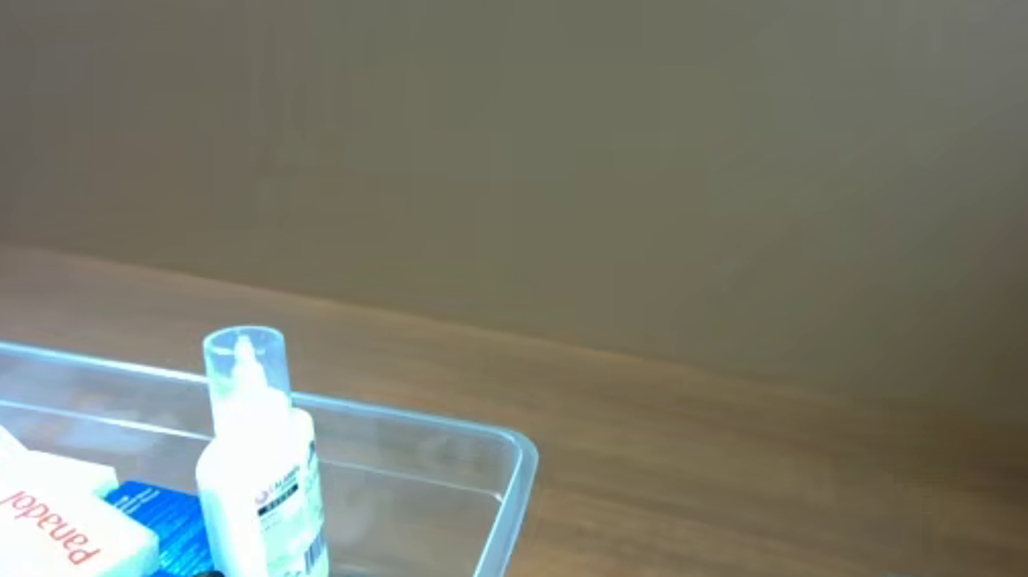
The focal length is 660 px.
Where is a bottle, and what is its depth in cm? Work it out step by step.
Location: (258, 465)
Edges: (196, 480), (316, 465)
Size in pixels = sqrt((316 - 196)**2 + (480 - 465)**2) = 121 px
Physical size ~ 4.8 cm
Distance = focal length * physical size / size in pixels = 660 * 4.8 / 121 = 26.2 cm
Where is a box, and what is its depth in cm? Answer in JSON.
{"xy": [425, 471], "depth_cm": 31.6}
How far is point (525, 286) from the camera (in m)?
0.616
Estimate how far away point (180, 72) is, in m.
0.594
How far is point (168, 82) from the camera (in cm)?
60.1
